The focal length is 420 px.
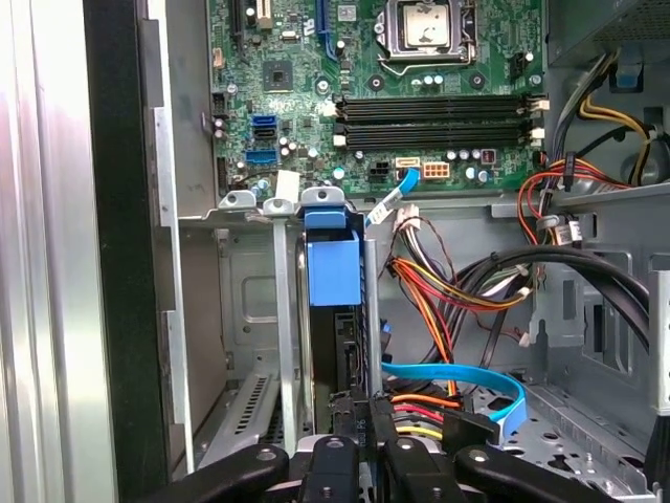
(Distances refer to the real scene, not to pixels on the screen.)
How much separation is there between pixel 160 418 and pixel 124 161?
97mm

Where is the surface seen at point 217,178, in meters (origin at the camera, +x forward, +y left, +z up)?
(0.308, 0.088, 0.058)

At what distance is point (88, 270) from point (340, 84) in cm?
24.5

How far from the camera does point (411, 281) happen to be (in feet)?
0.884

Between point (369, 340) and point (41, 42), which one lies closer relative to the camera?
point (369, 340)

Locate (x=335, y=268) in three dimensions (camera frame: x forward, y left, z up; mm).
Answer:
(171, 0, -5)

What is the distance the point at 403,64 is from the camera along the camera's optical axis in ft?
1.007

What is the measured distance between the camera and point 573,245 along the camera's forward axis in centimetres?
27.6

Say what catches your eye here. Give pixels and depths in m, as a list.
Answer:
- disk (333, 270): 0.171 m
- drive cage (252, 347): 0.328 m

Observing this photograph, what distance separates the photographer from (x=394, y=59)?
30.4 centimetres

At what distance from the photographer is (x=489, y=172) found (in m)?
0.312

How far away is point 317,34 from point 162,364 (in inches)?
10.21

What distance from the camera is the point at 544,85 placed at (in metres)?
0.319

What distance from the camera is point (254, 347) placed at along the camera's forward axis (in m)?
0.328

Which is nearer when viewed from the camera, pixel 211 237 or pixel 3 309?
pixel 211 237

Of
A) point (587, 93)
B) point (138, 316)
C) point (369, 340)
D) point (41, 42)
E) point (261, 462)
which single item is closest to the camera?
point (261, 462)

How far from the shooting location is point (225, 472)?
9.6 cm

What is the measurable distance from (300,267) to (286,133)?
163 mm
